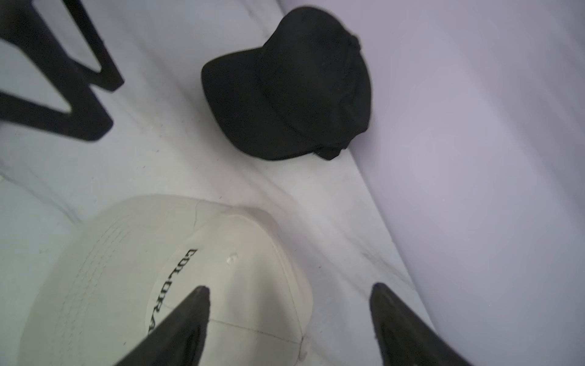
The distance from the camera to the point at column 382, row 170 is 38 centimetres.
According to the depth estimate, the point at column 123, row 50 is 28 centimetres from the camera.
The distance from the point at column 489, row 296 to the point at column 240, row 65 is 47 centimetres.
